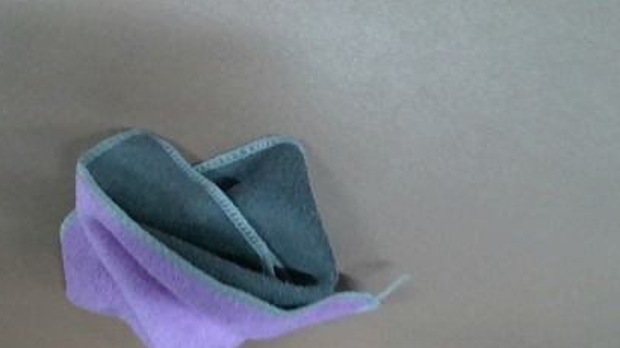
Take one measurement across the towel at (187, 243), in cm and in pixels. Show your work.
Real size ≈ 13.8 cm
Edge pixels: (66, 292), (311, 195)
Size in pixels = √((311 - 66)² + (292 - 195)²) = 264 px
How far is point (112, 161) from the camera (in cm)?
27.2
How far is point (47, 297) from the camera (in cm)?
32.2
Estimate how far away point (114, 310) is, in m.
0.302
